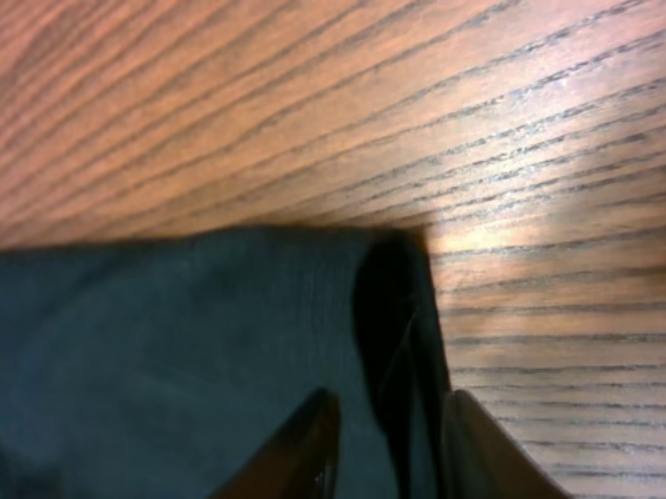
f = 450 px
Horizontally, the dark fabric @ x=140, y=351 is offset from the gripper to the left.
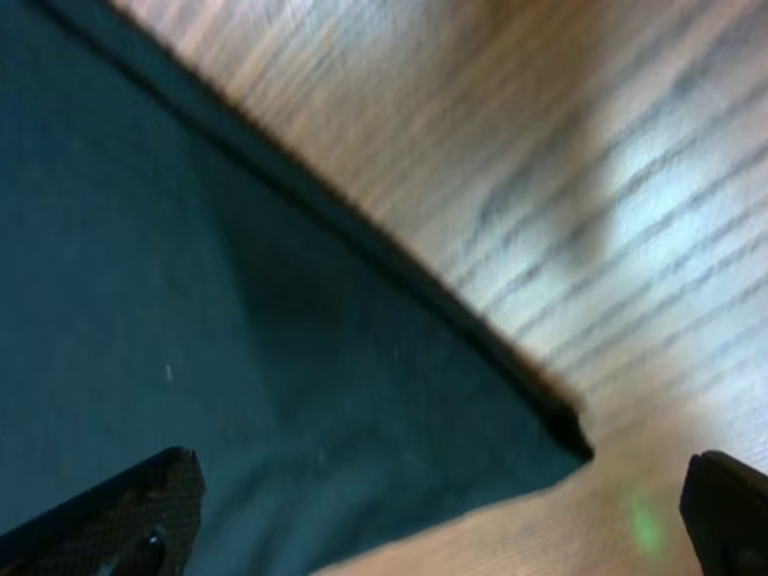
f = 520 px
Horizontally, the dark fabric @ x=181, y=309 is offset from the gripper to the left.
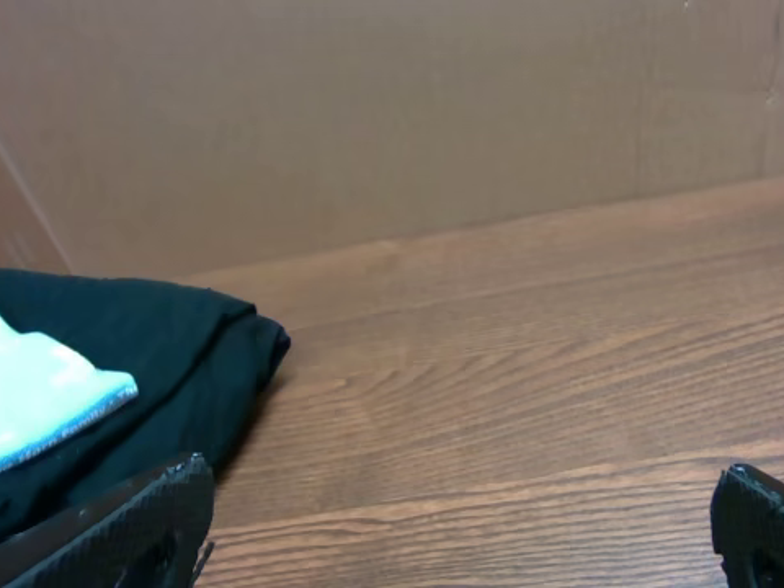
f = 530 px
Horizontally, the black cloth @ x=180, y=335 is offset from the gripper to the left.
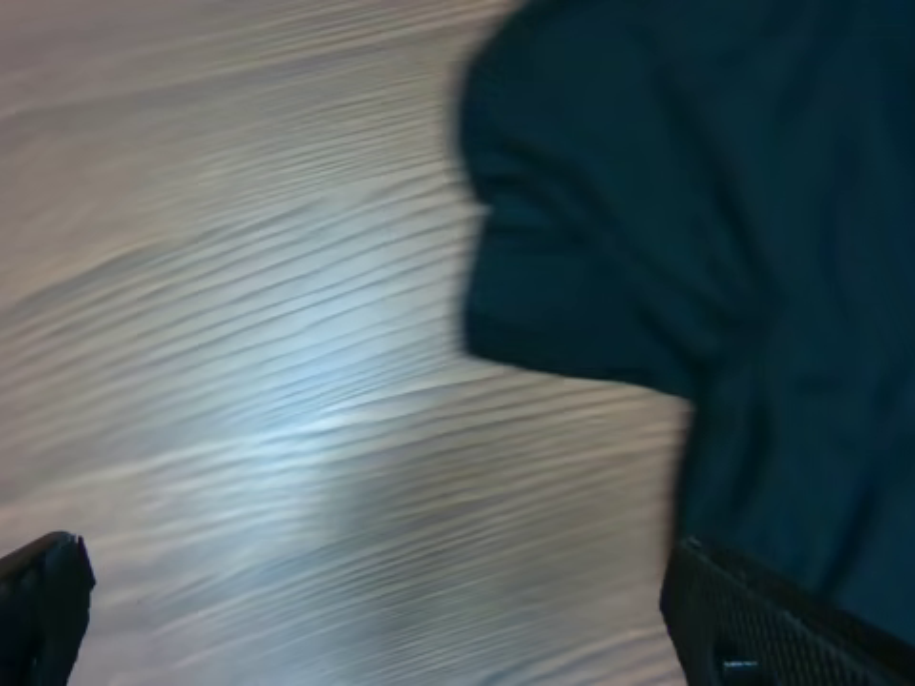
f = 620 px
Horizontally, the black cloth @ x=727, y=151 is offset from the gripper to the right.
